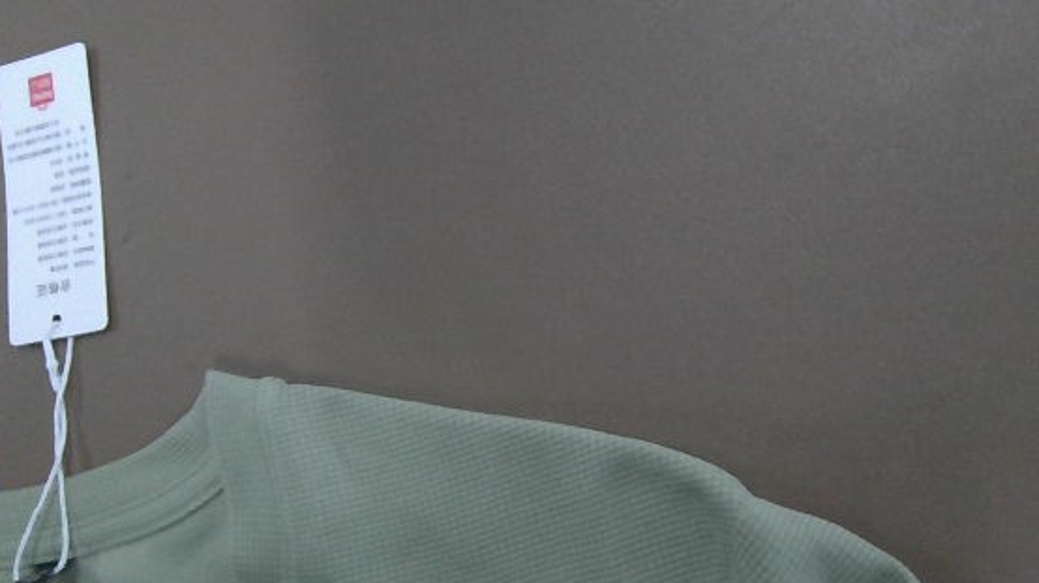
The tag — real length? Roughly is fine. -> 10cm
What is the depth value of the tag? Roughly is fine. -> 30cm
